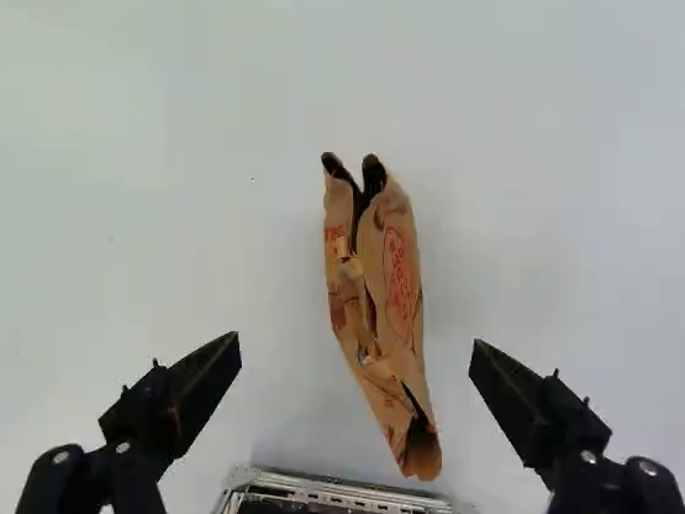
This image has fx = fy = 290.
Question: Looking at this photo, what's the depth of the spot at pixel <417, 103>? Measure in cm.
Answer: about 67 centimetres

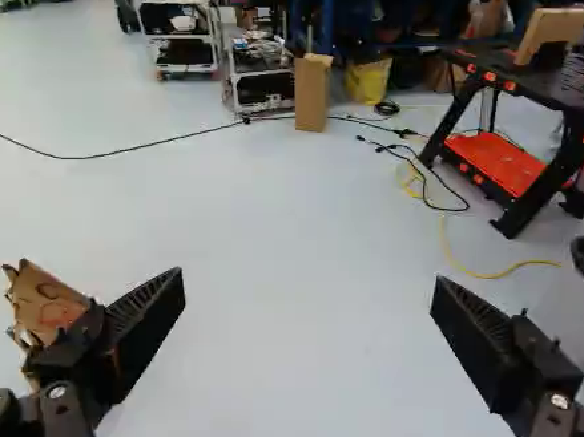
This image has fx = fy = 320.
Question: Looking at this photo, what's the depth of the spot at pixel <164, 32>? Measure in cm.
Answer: about 273 centimetres

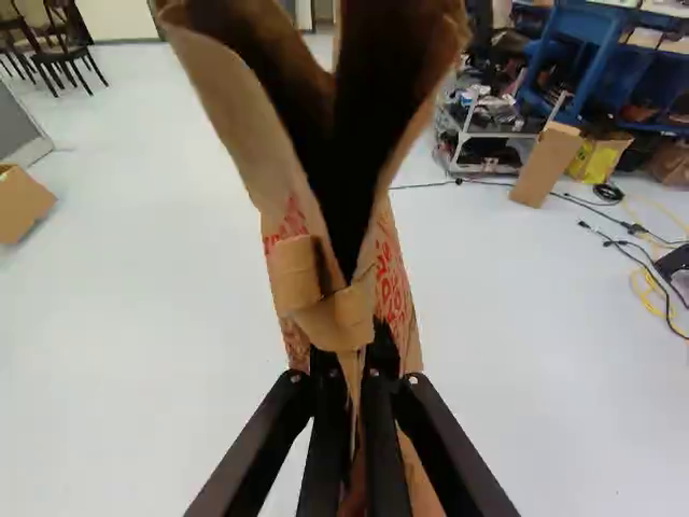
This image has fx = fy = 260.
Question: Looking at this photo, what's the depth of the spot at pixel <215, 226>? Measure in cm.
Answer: about 157 centimetres

